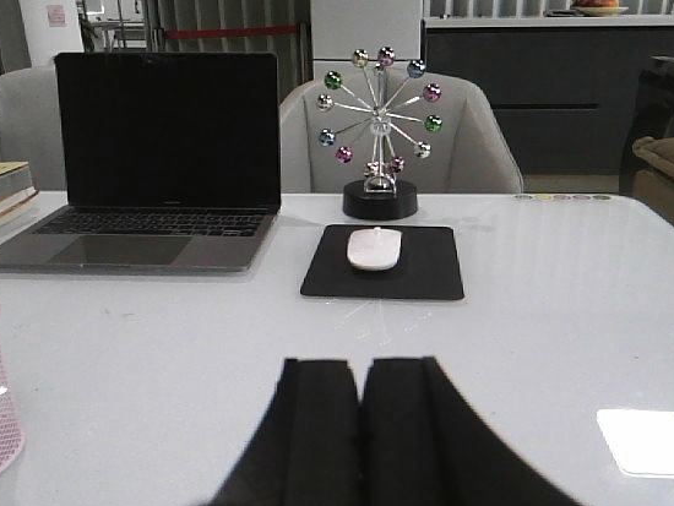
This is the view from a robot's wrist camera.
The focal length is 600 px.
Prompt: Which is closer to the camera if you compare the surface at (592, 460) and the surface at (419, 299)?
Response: the surface at (592, 460)

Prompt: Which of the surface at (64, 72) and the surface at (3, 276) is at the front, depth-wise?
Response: the surface at (3, 276)

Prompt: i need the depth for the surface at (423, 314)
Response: approx. 559 mm

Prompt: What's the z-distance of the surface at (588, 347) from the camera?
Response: approx. 501 mm

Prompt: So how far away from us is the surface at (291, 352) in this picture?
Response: approx. 504 mm

